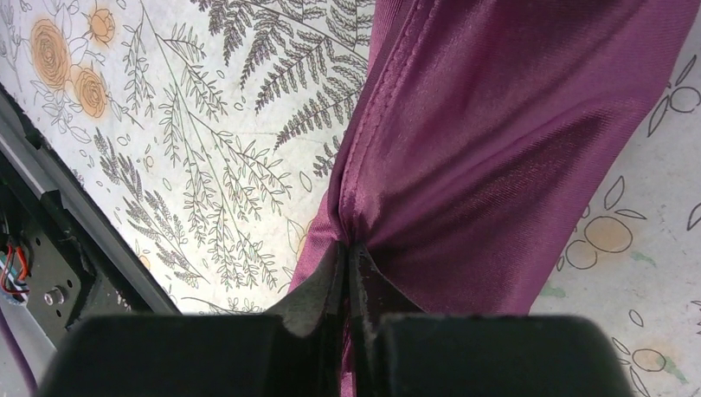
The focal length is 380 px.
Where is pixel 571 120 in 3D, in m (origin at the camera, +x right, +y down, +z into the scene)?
(0.064, -0.023, 0.108)

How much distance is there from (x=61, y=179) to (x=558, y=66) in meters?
0.297

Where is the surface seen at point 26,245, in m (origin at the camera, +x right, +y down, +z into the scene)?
(-0.240, 0.035, 0.273)

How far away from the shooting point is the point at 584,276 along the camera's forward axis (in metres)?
0.120

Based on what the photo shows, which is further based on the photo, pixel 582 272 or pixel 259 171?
pixel 259 171

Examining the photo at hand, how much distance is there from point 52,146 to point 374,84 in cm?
23.6

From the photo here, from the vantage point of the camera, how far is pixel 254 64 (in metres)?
0.158

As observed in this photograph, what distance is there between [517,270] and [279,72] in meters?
0.118

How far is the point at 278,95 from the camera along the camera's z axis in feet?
0.513

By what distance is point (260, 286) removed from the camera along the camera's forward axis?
0.187 meters

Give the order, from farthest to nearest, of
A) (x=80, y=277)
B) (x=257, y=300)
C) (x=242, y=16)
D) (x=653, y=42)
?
(x=80, y=277) → (x=257, y=300) → (x=242, y=16) → (x=653, y=42)

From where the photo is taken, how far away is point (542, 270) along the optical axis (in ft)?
0.404

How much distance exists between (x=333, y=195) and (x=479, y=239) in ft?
0.177

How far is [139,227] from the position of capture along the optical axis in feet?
0.726

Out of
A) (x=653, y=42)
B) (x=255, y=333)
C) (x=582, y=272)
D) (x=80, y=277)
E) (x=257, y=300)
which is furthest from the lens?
(x=80, y=277)

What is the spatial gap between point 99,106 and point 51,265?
135mm

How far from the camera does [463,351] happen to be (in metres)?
0.031

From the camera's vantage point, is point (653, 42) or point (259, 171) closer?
point (653, 42)

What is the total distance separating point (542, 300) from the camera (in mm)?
127

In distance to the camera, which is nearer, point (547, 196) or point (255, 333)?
point (255, 333)

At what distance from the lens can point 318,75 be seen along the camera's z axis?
0.480 feet

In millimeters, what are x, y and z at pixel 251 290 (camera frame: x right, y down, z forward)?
(-51, 47, 191)

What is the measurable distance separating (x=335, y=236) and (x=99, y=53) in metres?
0.170
